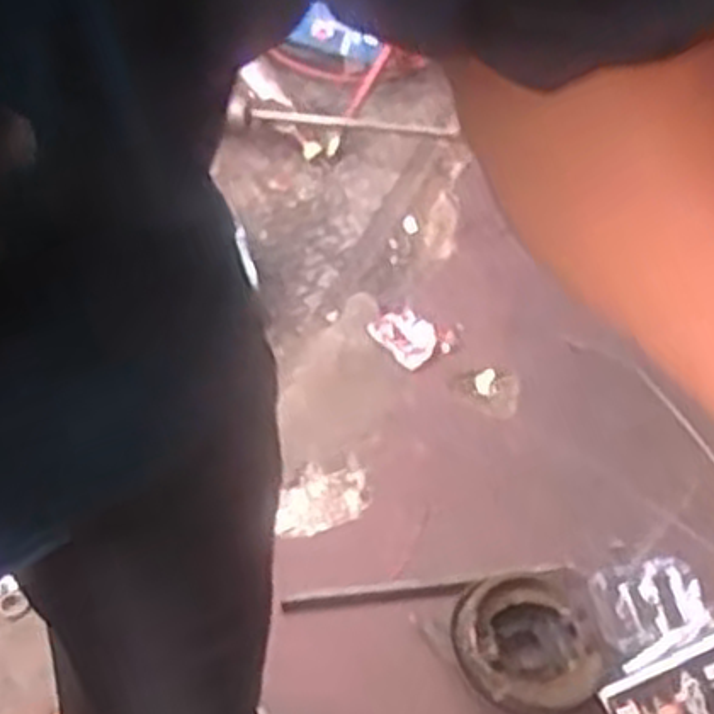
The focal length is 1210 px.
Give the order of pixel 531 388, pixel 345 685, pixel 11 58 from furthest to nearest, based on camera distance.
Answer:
pixel 531 388 → pixel 345 685 → pixel 11 58

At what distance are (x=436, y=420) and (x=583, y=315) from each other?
24.5 cm

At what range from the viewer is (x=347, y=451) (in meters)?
1.465

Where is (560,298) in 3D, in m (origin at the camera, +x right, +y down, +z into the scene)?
(0.264, -0.075, 1.617)

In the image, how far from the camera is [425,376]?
156.2 cm

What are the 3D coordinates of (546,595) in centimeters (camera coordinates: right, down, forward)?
(21.5, 27.2, 137.9)

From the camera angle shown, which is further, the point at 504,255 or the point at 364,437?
the point at 504,255

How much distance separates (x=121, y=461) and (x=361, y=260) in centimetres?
116.2

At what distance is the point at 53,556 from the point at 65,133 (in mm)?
400

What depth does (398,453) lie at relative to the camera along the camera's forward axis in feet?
4.837

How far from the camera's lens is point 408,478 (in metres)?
1.452

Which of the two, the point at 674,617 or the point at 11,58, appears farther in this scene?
the point at 674,617

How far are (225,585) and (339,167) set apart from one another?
120.4 centimetres

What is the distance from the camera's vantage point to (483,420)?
5.019ft

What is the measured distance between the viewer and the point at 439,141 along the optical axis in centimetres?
184.4

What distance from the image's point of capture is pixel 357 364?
1.572m

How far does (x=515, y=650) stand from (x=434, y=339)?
1.382 feet

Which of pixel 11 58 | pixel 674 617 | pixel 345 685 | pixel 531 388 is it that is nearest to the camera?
pixel 11 58

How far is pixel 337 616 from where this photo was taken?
131.2cm

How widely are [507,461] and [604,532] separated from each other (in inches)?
5.64

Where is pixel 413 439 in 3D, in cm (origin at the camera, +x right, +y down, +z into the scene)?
(6.9, 10.2, 149.1)

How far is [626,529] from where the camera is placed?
1.473 m

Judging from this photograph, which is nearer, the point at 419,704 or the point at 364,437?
the point at 419,704
